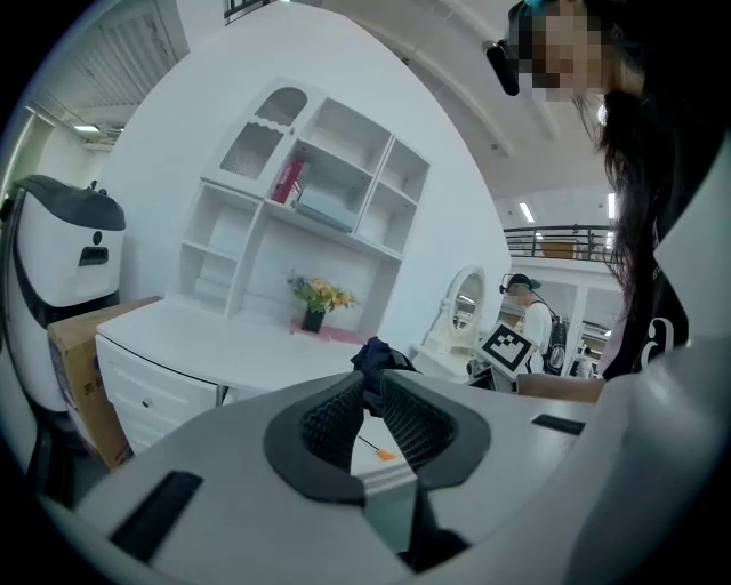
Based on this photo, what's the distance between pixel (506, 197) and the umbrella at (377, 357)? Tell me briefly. roughly 643.1 cm
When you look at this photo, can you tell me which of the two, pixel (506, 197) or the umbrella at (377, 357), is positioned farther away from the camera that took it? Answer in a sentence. Pixel (506, 197), it's more distant.
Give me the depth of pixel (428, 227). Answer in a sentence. I'd estimate 122.8 cm.
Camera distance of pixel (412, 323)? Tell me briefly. Close to 133.0 cm.
